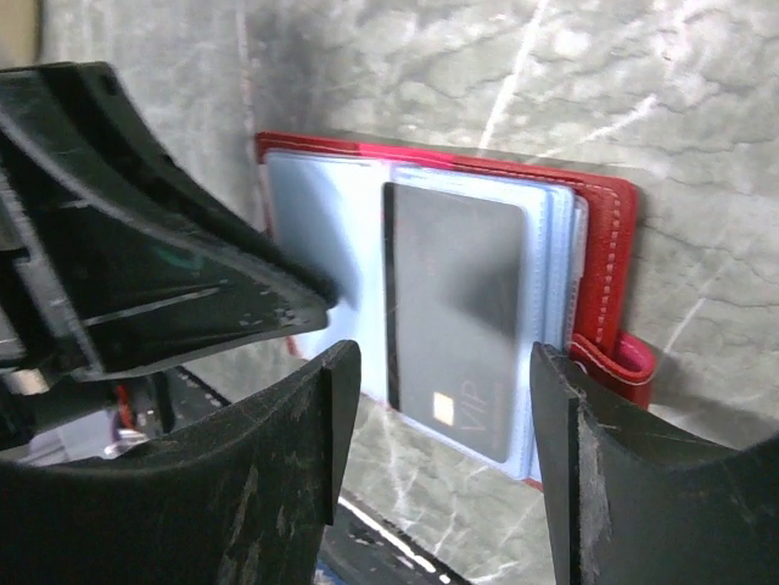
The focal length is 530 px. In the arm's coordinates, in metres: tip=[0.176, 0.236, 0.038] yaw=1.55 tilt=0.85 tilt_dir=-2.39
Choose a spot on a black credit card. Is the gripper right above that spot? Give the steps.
Black credit card: at (453, 234)
Going straight down, the gripper lands at: (483, 337)
Gap right in the picture ≈ -0.011 m
Gap up in the picture ≈ 0.031 m
Picture right, in the arm's axes = (cos(yaw), sin(yaw)) = (cos(1.55), sin(1.55)) = (0.021, 1.000)
Picture up, in the arm's axes = (-sin(yaw), cos(yaw)) = (-1.000, 0.021)
Move = gap right * picture right + gap up * picture up = -0.011 * (0.021, 1.000) + 0.031 * (-1.000, 0.021) = (-0.031, -0.010) m
Target = tip + move = (0.176, 0.236) + (-0.031, -0.010) = (0.145, 0.226) m
Distance to move = sqrt((-0.031)^2 + (-0.010)^2) = 0.033 m
Lined up (within 0.02 m)? 0.033 >= 0.02, so no
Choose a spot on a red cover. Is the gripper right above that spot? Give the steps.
Red cover: at (611, 352)
Going straight down, the gripper lands at: (483, 337)
Gap right in the picture ≈ 0.039 m
Gap up in the picture ≈ 0.003 m
Picture right, in the arm's axes = (cos(yaw), sin(yaw)) = (cos(1.55), sin(1.55)) = (0.021, 1.000)
Picture up, in the arm's axes = (-sin(yaw), cos(yaw)) = (-1.000, 0.021)
Move = gap right * picture right + gap up * picture up = 0.039 * (0.021, 1.000) + 0.003 * (-1.000, 0.021) = (-0.002, 0.039) m
Target = tip + move = (0.176, 0.236) + (-0.002, 0.039) = (0.174, 0.275) m
Distance to move = sqrt((-0.002)^2 + 0.039^2) = 0.039 m
Lined up (within 0.02 m)? 0.039 >= 0.02, so no
